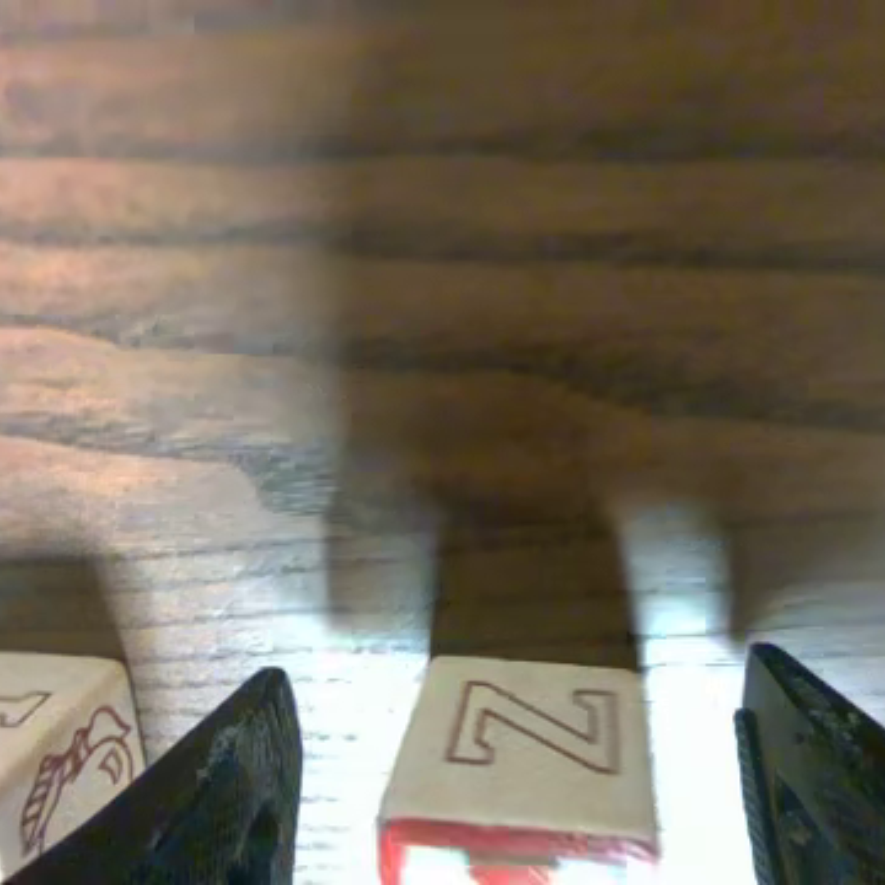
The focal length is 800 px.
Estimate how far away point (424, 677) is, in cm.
11.0
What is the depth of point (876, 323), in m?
0.091
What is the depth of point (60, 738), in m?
0.101
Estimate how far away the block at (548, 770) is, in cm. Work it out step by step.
Actual span ≈ 2.9 cm
Edges: (394, 770), (650, 770)
Span in pixels = 650 - 394 = 256 px
Distance from the camera = focal length * actual span / span in pixels = 800 * 2.9 / 256 = 9.1 cm
